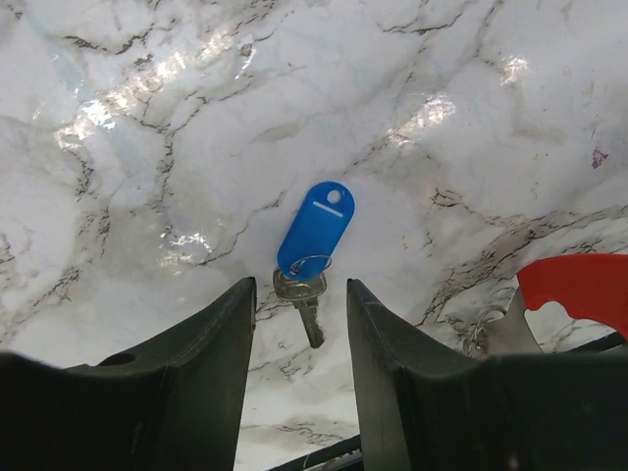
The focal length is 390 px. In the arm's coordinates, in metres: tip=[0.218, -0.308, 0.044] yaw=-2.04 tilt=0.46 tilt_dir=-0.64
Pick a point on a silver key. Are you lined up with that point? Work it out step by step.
Silver key: at (301, 293)
Where the gripper would land: (297, 257)
Error right in the picture ≈ 0.002 m
Error up in the picture ≈ -0.021 m
Picture right, in the arm's axes = (cos(yaw), sin(yaw)) = (cos(-2.04), sin(-2.04)) = (-0.452, -0.892)
Picture up, in the arm's axes = (-sin(yaw), cos(yaw)) = (0.892, -0.452)
Move = error right · picture right + error up · picture up = 0.002 · (-0.452, -0.892) + (-0.021) · (0.892, -0.452) = (-0.020, 0.008) m
Target = tip + move = (0.218, -0.308) + (-0.020, 0.008) = (0.198, -0.300) m
Distance to move = √((-0.020)² + 0.008²) = 0.022 m
Lined up (within 0.02 m)? 0.022 ≥ 0.02, so no
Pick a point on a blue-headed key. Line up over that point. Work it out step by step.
Blue-headed key: at (326, 211)
Where the gripper would land: (297, 257)
Error right in the picture ≈ 0.013 m
Error up in the picture ≈ 0.022 m
Picture right, in the arm's axes = (cos(yaw), sin(yaw)) = (cos(-2.04), sin(-2.04)) = (-0.452, -0.892)
Picture up, in the arm's axes = (-sin(yaw), cos(yaw)) = (0.892, -0.452)
Move = error right · picture right + error up · picture up = 0.013 · (-0.452, -0.892) + 0.022 · (0.892, -0.452) = (0.014, -0.022) m
Target = tip + move = (0.218, -0.308) + (0.014, -0.022) = (0.232, -0.330) m
Distance to move = √(0.014² + (-0.022)²) = 0.026 m
Lined up before the move (within 0.02 m)? 0.026 ≥ 0.02, so no
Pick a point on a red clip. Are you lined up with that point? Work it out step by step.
Red clip: at (587, 284)
Where the gripper would land: (297, 257)
Error right in the picture ≈ 0.106 m
Error up in the picture ≈ 0.006 m, ignoring height (the point only appears below the landing spot because of the viewpoint)
Picture right, in the arm's axes = (cos(yaw), sin(yaw)) = (cos(-2.04), sin(-2.04)) = (-0.452, -0.892)
Picture up, in the arm's axes = (-sin(yaw), cos(yaw)) = (0.892, -0.452)
Move = error right · picture right + error up · picture up = 0.106 · (-0.452, -0.892) + 0.006 · (0.892, -0.452) = (-0.043, -0.097) m
Target = tip + move = (0.218, -0.308) + (-0.043, -0.097) = (0.175, -0.405) m
Distance to move = √((-0.043)² + (-0.097)²) = 0.106 m
Lined up (within 0.02 m)? 0.106 ≥ 0.02, so no
